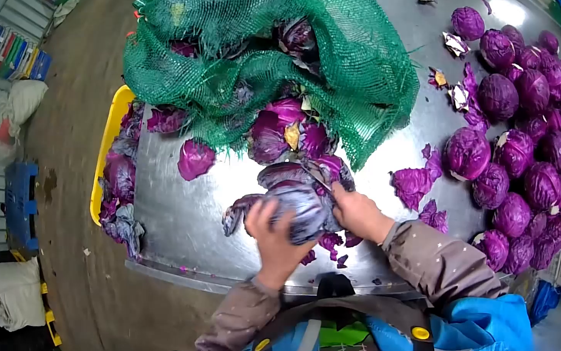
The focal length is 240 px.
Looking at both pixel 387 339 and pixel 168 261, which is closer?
pixel 387 339

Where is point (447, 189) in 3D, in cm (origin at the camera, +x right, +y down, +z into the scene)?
(35.9, 3.5, 41.4)

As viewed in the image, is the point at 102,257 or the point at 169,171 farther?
the point at 102,257

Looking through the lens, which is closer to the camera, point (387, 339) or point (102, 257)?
point (387, 339)

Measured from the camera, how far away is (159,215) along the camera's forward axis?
48.7cm

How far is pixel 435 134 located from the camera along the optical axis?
0.431 metres

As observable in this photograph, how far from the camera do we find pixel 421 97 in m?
0.439

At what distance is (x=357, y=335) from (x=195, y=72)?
0.446 metres

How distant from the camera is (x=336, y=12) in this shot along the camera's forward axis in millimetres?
304

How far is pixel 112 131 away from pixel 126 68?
584mm

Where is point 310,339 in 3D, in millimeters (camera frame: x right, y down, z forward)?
(32, 167, 196)

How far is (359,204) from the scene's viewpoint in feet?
1.229

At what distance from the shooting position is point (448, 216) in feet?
1.358

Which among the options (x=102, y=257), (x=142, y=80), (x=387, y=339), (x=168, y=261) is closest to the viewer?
(x=387, y=339)

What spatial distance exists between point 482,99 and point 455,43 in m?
0.163

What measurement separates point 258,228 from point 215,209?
0.535ft

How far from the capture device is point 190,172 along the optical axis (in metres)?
0.454

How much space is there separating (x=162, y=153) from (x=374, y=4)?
0.526 meters

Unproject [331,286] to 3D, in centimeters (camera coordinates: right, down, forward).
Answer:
(9.2, 20.0, 38.5)

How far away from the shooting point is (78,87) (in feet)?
4.533

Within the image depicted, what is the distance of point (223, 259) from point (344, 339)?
0.316 m

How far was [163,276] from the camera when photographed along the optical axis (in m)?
0.434

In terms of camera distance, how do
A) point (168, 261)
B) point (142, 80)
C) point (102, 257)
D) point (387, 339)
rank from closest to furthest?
point (387, 339), point (142, 80), point (168, 261), point (102, 257)
